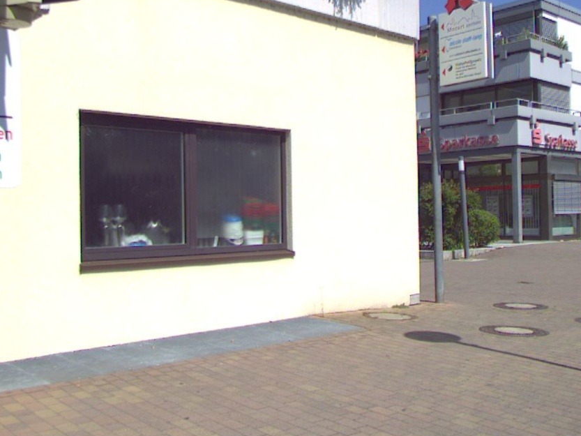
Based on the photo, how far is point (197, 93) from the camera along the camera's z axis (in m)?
7.76

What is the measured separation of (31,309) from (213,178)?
8.54 feet

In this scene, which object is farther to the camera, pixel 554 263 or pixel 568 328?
pixel 554 263

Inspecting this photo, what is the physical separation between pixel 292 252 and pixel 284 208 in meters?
0.54

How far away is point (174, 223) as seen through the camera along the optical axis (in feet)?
25.6

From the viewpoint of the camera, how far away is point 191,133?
784 centimetres

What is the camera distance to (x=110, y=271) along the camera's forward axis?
702 centimetres

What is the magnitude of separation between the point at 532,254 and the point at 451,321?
13425mm

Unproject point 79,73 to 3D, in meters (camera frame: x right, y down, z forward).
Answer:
(-2.12, -1.39, 6.79)

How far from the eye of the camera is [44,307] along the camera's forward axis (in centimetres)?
651

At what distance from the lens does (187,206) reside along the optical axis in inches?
306

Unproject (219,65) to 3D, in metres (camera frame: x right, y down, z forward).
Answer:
(-0.84, -1.71, 7.98)

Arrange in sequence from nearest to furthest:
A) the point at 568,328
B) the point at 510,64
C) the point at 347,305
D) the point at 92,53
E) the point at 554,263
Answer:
the point at 92,53 → the point at 568,328 → the point at 347,305 → the point at 554,263 → the point at 510,64

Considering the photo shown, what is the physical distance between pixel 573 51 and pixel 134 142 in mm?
26645

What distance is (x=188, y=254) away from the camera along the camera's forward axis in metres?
7.69

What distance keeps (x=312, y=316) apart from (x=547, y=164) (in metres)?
21.1

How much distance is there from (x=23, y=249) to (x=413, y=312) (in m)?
5.30

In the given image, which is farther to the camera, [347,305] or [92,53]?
[347,305]

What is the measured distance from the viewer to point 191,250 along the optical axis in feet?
25.5

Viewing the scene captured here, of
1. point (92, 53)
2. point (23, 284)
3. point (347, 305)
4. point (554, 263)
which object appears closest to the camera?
point (23, 284)

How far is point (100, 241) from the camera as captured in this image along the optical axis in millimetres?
7164

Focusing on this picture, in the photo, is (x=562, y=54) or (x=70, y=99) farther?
(x=562, y=54)

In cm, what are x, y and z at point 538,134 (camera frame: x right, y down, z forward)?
(918, -299, 2631)
